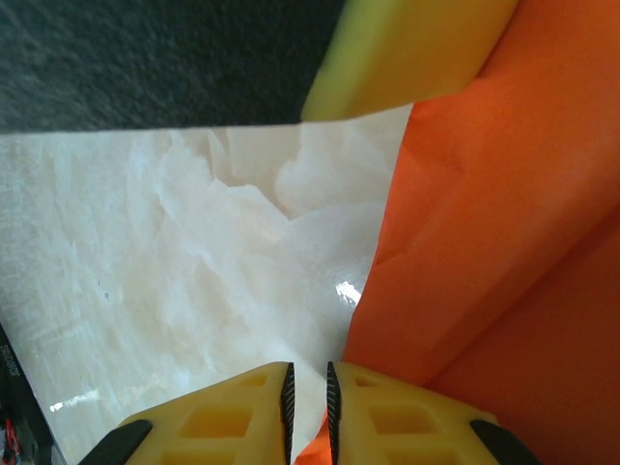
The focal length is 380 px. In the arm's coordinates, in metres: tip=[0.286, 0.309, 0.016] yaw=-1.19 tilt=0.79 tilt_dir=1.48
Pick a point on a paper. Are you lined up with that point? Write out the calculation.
Paper: at (504, 241)
Going straight down, the gripper lands at: (328, 371)
Gap right in the picture ≈ 0.040 m
Gap up in the picture ≈ 0.037 m
Picture right, in the arm's axes = (cos(yaw), sin(yaw)) = (cos(-1.19), sin(-1.19)) = (0.372, -0.928)
Picture up, in the arm's axes = (-sin(yaw), cos(yaw)) = (0.928, 0.372)
Move = gap right × picture right + gap up × picture up = 0.040 × (0.372, -0.928) + 0.037 × (0.928, 0.372) = (0.049, -0.023) m
Goal = tip + move = (0.286, 0.309) + (0.049, -0.023) = (0.335, 0.286) m
Distance to move = √(0.049² + (-0.023)²) = 0.054 m
Lined up (within 0.02 m)? 0.054 ≥ 0.02, so no
